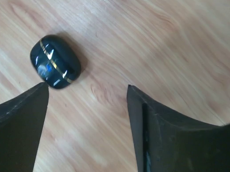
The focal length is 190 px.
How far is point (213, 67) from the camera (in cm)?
15.1
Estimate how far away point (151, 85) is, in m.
0.174
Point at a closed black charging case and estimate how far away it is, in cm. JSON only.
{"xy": [56, 62], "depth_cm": 17.8}
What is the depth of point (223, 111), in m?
0.157
